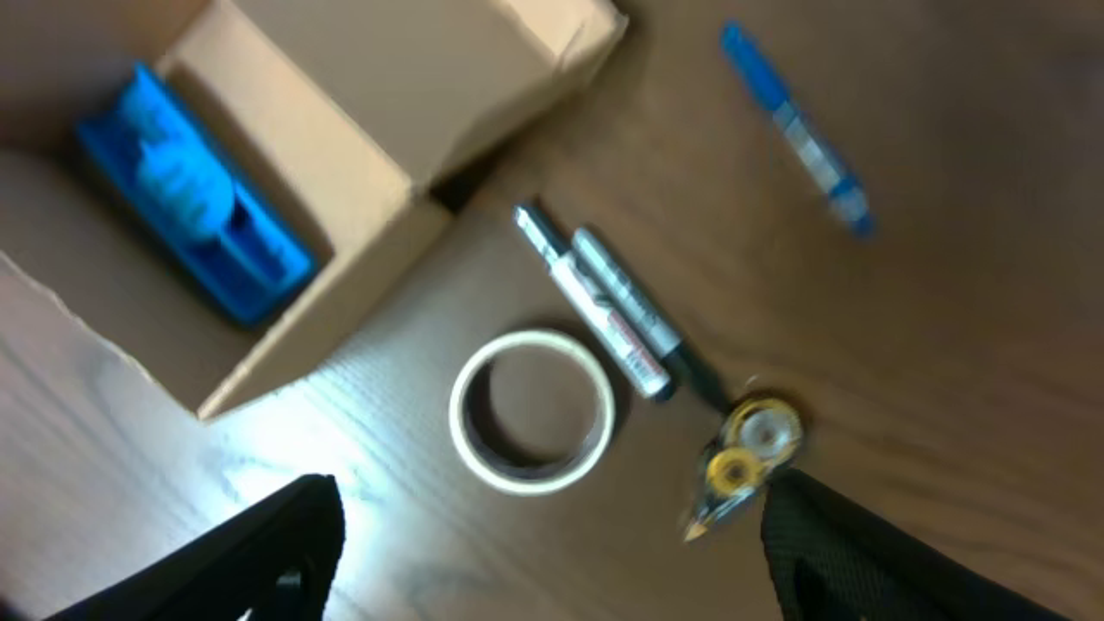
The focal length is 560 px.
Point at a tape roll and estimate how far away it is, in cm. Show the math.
Position in the image: (514, 480)
Edge pixels: (474, 354), (590, 470)
Span in pixels = √((590 - 474)² + (470 - 354)²) = 164 px
Actual span ≈ 9.1 cm
Depth = focal length × actual span / span in pixels = 560 × 9.1 / 164 = 31.1 cm
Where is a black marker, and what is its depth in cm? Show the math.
Position in the image: (692, 370)
Edge pixels: (573, 236), (729, 412)
Span in pixels = √((729 - 573)² + (412 - 236)²) = 235 px
Actual span ≈ 13.6 cm
Depth = focal length × actual span / span in pixels = 560 × 13.6 / 235 = 32.4 cm
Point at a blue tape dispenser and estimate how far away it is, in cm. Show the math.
Position in the image: (238, 250)
Edge pixels: (113, 107), (282, 301)
Span in pixels = √((282 - 113)² + (301 - 107)²) = 257 px
Actual span ≈ 14.8 cm
Depth = focal length × actual span / span in pixels = 560 × 14.8 / 257 = 32.2 cm
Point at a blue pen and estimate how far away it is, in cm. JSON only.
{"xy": [834, 178], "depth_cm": 31.8}
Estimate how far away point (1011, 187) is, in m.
0.317
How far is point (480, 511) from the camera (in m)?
0.337
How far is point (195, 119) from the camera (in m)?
0.322
